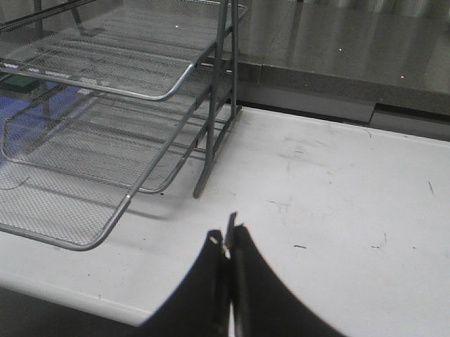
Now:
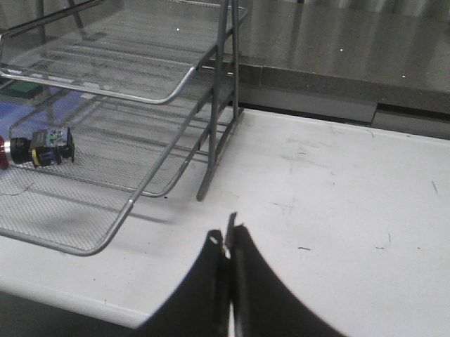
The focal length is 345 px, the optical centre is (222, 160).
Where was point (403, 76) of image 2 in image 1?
[402, 76]
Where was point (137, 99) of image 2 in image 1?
[134, 94]
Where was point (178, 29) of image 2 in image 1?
[177, 26]
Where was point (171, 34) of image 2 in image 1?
[169, 31]
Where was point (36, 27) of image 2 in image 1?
[34, 21]
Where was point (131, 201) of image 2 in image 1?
[128, 196]
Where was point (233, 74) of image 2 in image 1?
[232, 71]
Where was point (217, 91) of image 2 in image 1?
[215, 89]
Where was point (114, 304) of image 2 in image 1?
[108, 300]
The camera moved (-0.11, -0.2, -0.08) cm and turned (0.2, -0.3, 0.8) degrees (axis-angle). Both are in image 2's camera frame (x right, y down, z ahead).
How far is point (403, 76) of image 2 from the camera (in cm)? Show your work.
Same point in image 1: (402, 76)
Lens distortion: small
Without the rotation = (402, 76) rotated by (-0.2, 0.3, -0.8) degrees = (403, 75)
Parallax in y = 75 - 76 = -1 px, too small to triangulate
Depth: about 65.9 cm
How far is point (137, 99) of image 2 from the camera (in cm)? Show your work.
Same point in image 1: (134, 94)
Lens distortion: small
Without the rotation = (134, 94) rotated by (-0.2, 0.3, -0.8) degrees = (135, 97)
Parallax in x = 135 - 137 = -2 px, too small to triangulate
Depth: about 39.2 cm
